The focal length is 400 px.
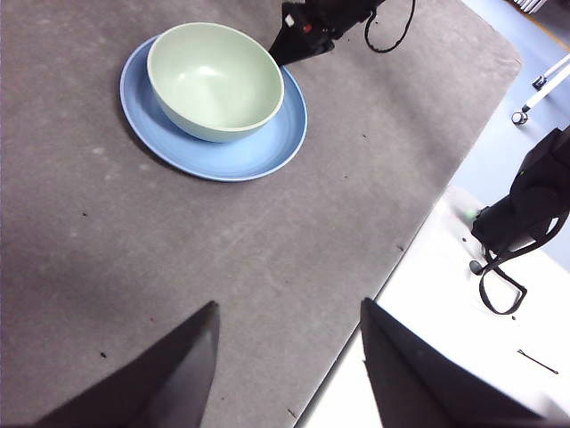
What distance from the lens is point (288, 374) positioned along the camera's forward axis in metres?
0.356

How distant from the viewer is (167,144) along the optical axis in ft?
1.350

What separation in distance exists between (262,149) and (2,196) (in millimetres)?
248

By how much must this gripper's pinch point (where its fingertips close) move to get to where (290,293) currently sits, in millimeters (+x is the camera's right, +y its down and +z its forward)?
(-2, 48, 270)

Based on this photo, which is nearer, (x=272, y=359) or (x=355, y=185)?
(x=272, y=359)

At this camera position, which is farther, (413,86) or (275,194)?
(413,86)

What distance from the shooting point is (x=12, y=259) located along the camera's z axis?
31.8 centimetres

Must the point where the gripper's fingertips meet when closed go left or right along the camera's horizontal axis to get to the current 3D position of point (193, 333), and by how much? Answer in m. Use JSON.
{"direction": "left", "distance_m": 0.025}

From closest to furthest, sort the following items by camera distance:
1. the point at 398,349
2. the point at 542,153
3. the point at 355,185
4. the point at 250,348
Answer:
the point at 398,349, the point at 250,348, the point at 542,153, the point at 355,185

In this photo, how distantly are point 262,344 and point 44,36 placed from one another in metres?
0.389

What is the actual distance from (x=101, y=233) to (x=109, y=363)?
0.110 m

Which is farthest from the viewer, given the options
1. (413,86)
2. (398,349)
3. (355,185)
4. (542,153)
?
(413,86)

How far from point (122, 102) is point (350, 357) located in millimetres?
327

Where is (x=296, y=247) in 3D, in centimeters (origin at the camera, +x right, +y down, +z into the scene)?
(0.5, 3.4, 42.0)

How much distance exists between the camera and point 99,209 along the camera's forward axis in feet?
1.191

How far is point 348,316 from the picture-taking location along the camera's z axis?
405 mm

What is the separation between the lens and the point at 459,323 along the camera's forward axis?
448 millimetres

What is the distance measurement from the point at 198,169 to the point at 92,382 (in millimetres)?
208

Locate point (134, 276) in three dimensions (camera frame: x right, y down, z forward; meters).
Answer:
(-0.134, 0.053, 0.347)

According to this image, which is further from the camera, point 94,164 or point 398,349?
point 94,164

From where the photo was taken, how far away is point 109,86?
1.405 feet

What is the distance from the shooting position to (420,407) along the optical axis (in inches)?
3.09

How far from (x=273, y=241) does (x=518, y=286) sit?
323 mm

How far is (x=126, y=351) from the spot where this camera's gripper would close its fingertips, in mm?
247

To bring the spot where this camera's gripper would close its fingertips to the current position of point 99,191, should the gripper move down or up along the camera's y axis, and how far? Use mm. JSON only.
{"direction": "up", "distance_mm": 51}

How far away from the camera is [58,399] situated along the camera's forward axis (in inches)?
11.36

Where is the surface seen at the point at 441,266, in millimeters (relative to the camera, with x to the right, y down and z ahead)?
(176, 61, 478)
